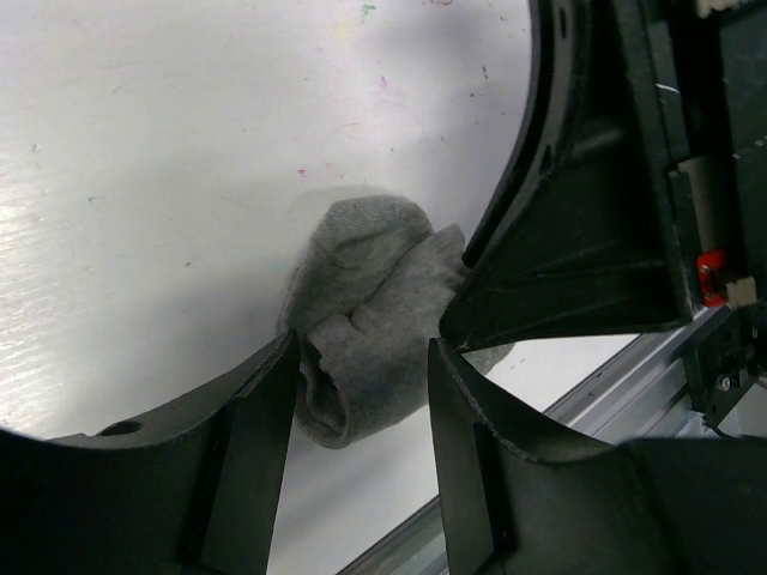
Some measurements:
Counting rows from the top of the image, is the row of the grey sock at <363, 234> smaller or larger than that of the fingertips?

The row number is smaller for the grey sock at <363, 234>.

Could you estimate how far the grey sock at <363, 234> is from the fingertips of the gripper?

About 55 millimeters straight-line.

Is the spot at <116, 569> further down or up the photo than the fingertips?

In the photo, the spot at <116, 569> appears further down.

